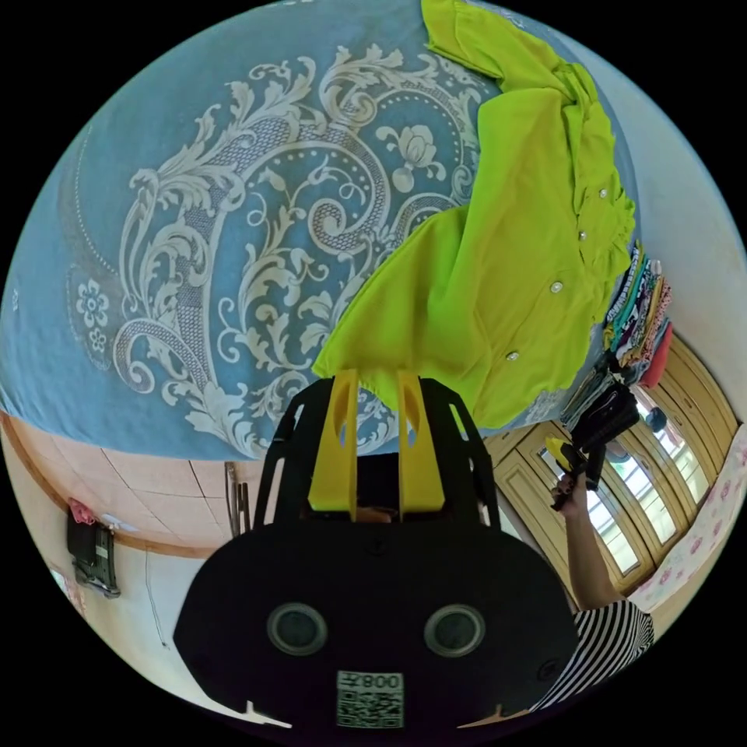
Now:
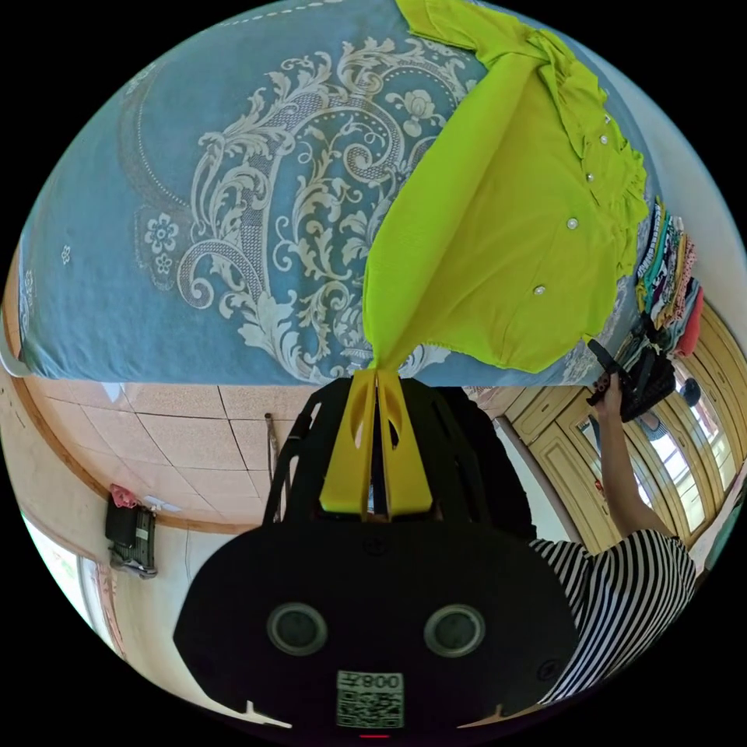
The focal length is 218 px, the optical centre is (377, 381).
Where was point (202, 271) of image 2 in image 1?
[139, 353]
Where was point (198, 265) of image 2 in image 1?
[134, 346]
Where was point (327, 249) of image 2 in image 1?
[282, 338]
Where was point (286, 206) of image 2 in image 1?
[231, 285]
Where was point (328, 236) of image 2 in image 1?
[284, 322]
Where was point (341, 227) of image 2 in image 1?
[299, 312]
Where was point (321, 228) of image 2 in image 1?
[275, 313]
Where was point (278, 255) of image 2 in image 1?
[224, 344]
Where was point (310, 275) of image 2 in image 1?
[262, 367]
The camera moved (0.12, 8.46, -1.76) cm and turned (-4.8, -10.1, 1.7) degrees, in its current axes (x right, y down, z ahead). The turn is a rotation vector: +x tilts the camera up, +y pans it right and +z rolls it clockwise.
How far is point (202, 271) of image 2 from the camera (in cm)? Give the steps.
Match in image 1: (139, 353)
Lens distortion: too large to triangulate
Depth by eye: about 16.4 cm
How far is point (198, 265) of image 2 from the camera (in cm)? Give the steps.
Match in image 1: (134, 346)
Lens distortion: too large to triangulate
Depth by eye: about 15.9 cm
